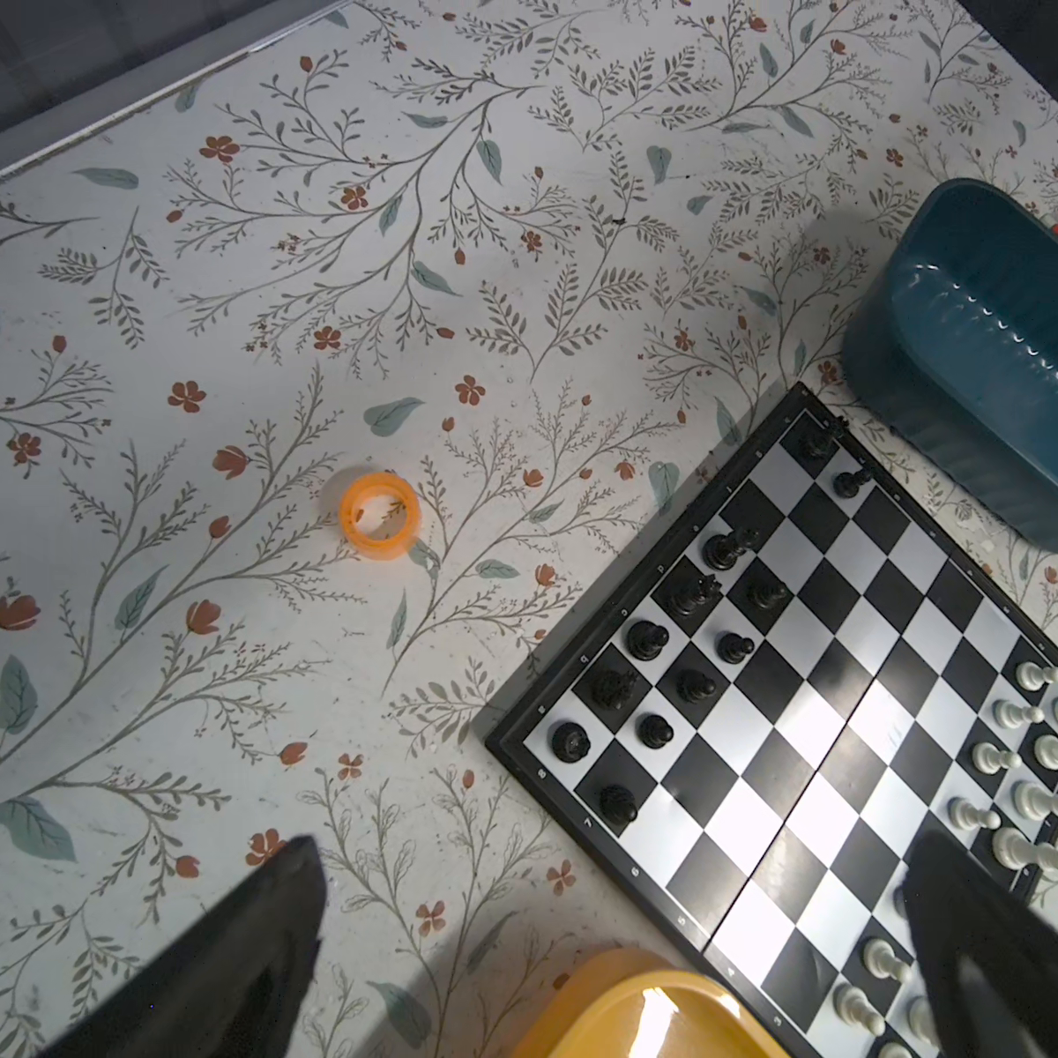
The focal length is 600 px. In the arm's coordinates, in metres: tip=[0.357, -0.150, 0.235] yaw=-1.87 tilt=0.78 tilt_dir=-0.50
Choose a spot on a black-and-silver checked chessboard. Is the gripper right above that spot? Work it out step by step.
Black-and-silver checked chessboard: at (816, 765)
Where the gripper would land: (522, 774)
Gap right in the image ≈ 0.159 m
Gap up in the image ≈ 0.001 m
Image right, in the arm's axes = (cos(yaw), sin(yaw)) = (cos(-1.87), sin(-1.87)) = (-0.295, -0.956)
Image up, in the arm's axes = (-sin(yaw), cos(yaw)) = (0.956, -0.295)
Move = gap right × image right + gap up × image up = 0.159 × (-0.295, -0.956) + 0.001 × (0.956, -0.295) = (-0.046, -0.152) m
Goal = tip + move = (0.357, -0.150) + (-0.046, -0.152) = (0.311, -0.302) m
Length of the move = √((-0.046)² + (-0.152)²) = 0.159 m
Lined up (within 0.02 m)? 0.159 ≥ 0.02, so no
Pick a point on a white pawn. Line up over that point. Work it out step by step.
White pawn: at (1057, 755)
Where the gripper would land: (522, 774)
Gap right in the image ≈ 0.310 m
Gap up in the image ≈ 0.005 m
Image right, in the arm's axes = (cos(yaw), sin(yaw)) = (cos(-1.87), sin(-1.87)) = (-0.295, -0.956)
Image up, in the arm's axes = (-sin(yaw), cos(yaw)) = (0.956, -0.295)
Move = gap right × image right + gap up × image up = 0.310 × (-0.295, -0.956) + 0.005 × (0.956, -0.295) = (-0.087, -0.298) m
Goal = tip + move = (0.357, -0.150) + (-0.087, -0.298) = (0.270, -0.448) m
Length of the move = √((-0.087)² + (-0.298)²) = 0.310 m
Already lined up (within 0.02 m)? 0.310 ≥ 0.02, so no
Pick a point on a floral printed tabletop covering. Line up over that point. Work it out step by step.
Floral printed tabletop covering: at (475, 248)
Where the gripper would land: (522, 774)
Gap right in the image ≈ -0.041 m
Gap up in the image ≈ 0.285 m
Image right, in the arm's axes = (cos(yaw), sin(yaw)) = (cos(-1.87), sin(-1.87)) = (-0.295, -0.956)
Image up, in the arm's axes = (-sin(yaw), cos(yaw)) = (0.956, -0.295)
Move = gap right × image right + gap up × image up = -0.041 × (-0.295, -0.956) + 0.285 × (0.956, -0.295) = (0.285, -0.045) m
Goal = tip + move = (0.357, -0.150) + (0.285, -0.045) = (0.642, -0.195) m
Length of the move = √(0.285² + (-0.045)²) = 0.289 m
Already lined up (within 0.02 m)? 0.289 ≥ 0.02, so no
